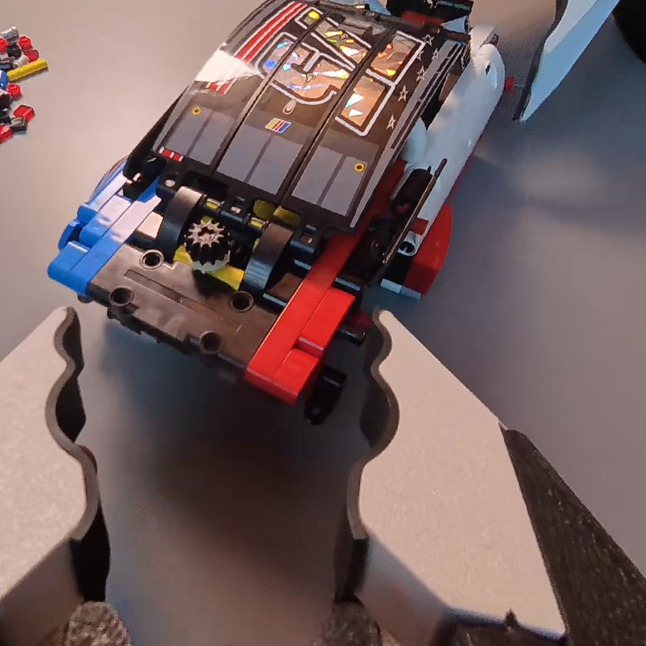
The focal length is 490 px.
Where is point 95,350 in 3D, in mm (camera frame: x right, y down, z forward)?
(-91, 11, 179)

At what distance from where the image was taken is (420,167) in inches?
7.22

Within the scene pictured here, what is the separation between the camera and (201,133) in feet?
0.52

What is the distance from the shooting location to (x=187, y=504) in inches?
6.07

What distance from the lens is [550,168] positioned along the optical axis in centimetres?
26.1

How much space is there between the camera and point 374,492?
0.258 ft

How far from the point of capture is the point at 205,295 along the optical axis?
0.14m

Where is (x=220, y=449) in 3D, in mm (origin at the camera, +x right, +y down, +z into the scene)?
(-38, 45, 166)

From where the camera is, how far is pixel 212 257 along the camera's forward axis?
0.14m

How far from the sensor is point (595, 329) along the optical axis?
214mm

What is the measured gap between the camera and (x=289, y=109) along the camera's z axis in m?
0.16
